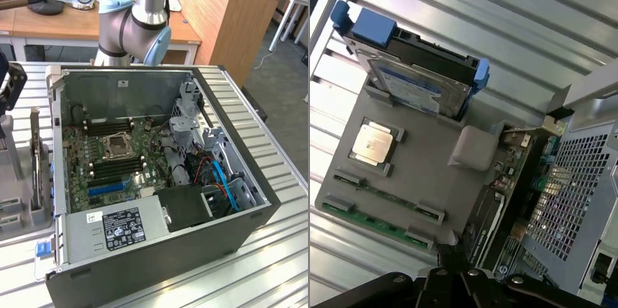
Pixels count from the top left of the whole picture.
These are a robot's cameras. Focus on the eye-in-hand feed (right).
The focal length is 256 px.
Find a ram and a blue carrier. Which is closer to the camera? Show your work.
Ram: at (375, 222), depth ≈ 31.4 cm
Blue carrier: at (371, 26), depth ≈ 18.0 cm
Depths: 18.0 < 31.4
Answer: blue carrier
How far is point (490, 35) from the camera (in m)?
0.347
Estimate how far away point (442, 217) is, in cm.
30.8
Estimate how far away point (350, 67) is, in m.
0.340
